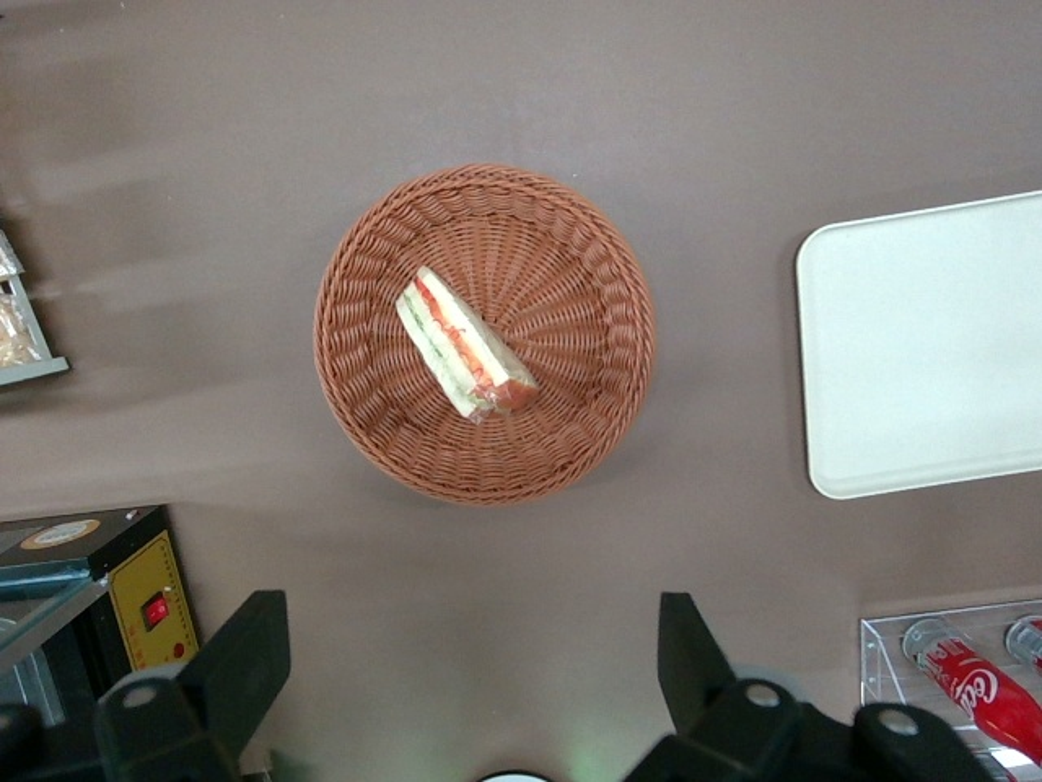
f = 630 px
- estimated width of the round reddish-brown wicker basket: 28.9 cm
- the round reddish-brown wicker basket depth value: 56.7 cm
- more distant of the cream rectangular tray / the sandwich: The cream rectangular tray
- est. distance the round reddish-brown wicker basket seen at (350, 375) to the sandwich seen at (464, 346): 13.2 cm
